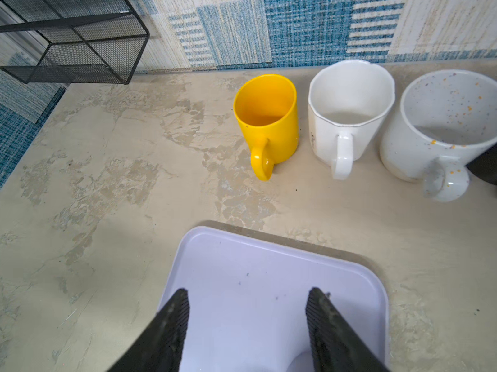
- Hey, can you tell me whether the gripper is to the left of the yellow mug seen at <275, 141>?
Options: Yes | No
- Yes
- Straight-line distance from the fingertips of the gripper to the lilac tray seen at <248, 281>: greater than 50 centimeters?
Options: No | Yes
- No
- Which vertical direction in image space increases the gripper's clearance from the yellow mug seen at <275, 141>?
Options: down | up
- down
